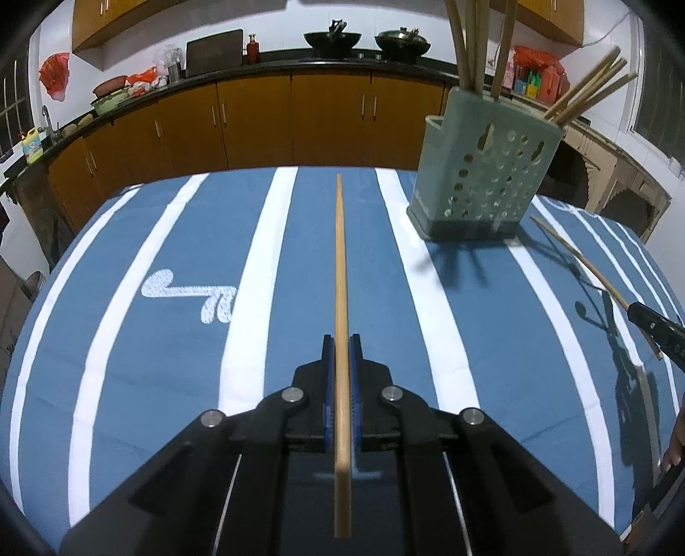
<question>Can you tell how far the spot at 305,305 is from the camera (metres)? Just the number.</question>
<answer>0.187</answer>
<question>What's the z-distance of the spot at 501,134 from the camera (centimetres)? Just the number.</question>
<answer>15.8</answer>
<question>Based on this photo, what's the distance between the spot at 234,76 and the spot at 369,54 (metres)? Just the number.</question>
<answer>0.720</answer>
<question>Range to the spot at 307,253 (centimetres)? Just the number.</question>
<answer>22.3</answer>
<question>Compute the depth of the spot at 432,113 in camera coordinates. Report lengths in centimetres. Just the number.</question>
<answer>111.9</answer>
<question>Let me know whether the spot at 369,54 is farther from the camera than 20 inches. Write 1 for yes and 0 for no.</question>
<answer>1</answer>
